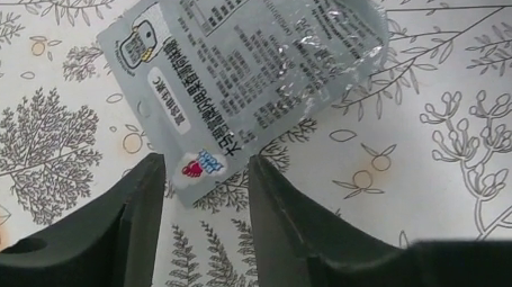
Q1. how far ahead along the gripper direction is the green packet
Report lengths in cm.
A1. Approximately 4.5 centimetres.

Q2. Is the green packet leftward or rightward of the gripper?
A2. Right.

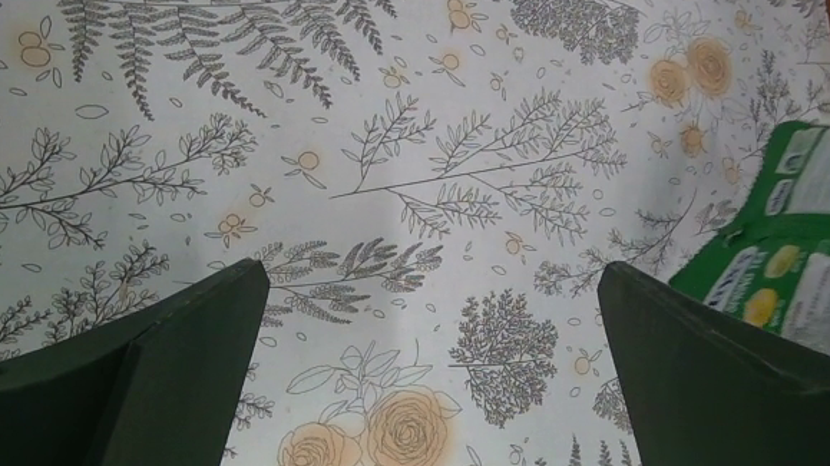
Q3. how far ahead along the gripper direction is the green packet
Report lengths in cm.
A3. Approximately 4.4 centimetres.

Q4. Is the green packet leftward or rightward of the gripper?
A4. Right.

